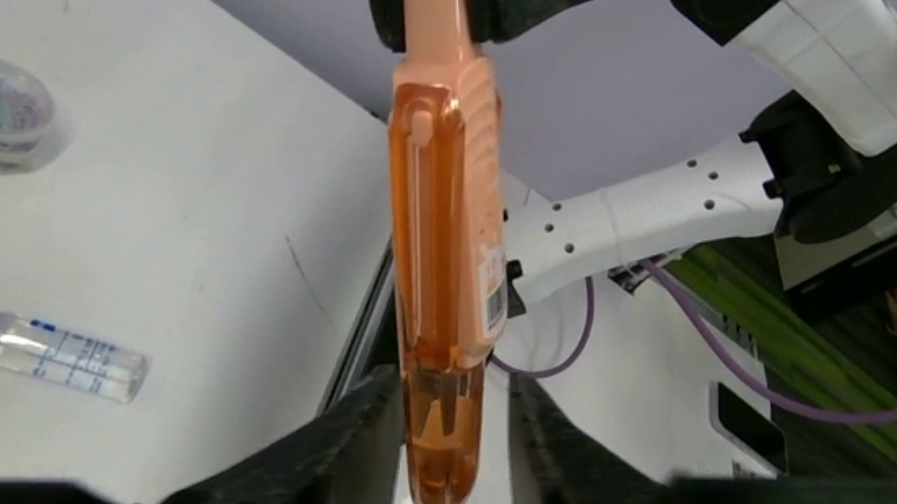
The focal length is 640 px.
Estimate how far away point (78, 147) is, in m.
0.48
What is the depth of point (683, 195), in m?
0.44
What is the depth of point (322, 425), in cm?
10.6
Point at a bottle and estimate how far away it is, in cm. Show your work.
Position in the image: (28, 347)
Edge pixels: (40, 377), (56, 326)
Size in pixels = √((56 − 40)² + (377 − 326)²) = 53 px
Physical size ≈ 3.3 cm
Distance = focal length × physical size / size in pixels = 640 × 3.3 / 53 = 39.8 cm
